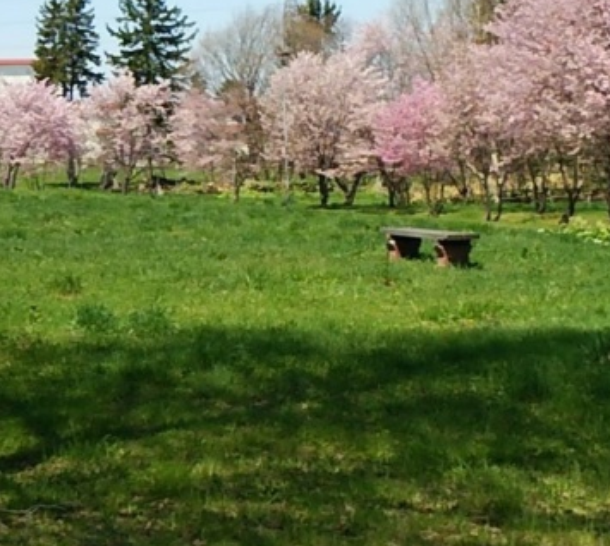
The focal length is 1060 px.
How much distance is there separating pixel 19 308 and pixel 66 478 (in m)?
4.36

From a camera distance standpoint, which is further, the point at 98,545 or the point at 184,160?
the point at 184,160

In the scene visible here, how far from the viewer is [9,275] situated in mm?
11542

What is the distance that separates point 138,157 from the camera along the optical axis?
5855 cm

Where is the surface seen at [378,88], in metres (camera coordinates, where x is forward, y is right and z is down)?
(49.08, 3.45, -8.64)

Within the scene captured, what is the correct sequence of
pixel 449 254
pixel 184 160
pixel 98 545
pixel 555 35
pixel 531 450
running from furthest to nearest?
pixel 184 160 → pixel 555 35 → pixel 449 254 → pixel 531 450 → pixel 98 545

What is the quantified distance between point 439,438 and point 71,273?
6593mm

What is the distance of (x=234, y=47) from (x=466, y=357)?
6381 centimetres

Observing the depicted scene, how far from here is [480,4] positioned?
4889 centimetres

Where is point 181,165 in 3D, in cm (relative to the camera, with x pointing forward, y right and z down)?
(5969, -689, -603)

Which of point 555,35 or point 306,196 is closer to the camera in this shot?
point 555,35

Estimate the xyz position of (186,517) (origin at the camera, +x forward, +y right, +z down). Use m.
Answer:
(4.82, -0.52, 1.08)

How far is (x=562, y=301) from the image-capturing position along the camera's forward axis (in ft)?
34.4

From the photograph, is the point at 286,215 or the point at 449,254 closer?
the point at 449,254

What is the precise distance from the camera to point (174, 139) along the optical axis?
5705 cm

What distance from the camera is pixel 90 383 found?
6.89 metres

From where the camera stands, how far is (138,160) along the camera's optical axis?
59.2 metres

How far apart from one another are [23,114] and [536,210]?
31.5 metres

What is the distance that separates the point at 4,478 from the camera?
527 cm

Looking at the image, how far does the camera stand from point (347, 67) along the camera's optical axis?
4845 centimetres

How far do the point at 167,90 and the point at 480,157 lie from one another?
2661 centimetres

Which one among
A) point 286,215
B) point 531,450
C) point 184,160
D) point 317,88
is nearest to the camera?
point 531,450

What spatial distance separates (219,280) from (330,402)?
4.88 meters
